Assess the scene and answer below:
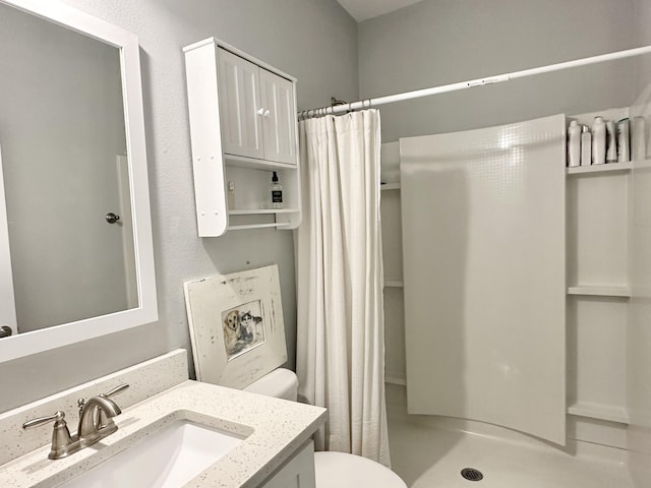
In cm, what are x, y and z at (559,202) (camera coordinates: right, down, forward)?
(119, -21, 190)

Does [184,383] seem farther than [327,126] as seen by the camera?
No

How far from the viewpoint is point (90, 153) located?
41.1 inches

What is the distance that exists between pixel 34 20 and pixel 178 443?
1162 millimetres

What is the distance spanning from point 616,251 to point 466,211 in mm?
748

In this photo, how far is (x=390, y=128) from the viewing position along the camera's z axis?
255cm

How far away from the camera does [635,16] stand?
1858mm

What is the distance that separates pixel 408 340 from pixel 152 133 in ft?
6.00

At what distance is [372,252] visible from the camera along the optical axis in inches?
64.2

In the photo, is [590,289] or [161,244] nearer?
[161,244]

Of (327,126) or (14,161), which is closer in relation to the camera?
(14,161)

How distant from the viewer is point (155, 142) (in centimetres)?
120

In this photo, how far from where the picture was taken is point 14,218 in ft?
2.91

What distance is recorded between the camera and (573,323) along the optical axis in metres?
2.03

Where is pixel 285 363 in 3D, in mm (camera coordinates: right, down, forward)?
(-195, 579, 1815)

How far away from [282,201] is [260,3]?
0.88 m

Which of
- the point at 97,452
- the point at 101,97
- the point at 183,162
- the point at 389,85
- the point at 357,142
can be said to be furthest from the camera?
the point at 389,85

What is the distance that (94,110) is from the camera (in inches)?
41.4

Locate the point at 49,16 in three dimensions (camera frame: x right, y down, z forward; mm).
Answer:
(-695, -572, 944)

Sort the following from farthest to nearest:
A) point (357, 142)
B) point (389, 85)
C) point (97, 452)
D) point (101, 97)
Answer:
point (389, 85), point (357, 142), point (101, 97), point (97, 452)

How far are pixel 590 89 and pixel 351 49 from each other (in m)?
1.44

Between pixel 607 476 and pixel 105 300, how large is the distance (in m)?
2.44

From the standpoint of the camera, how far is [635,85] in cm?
181
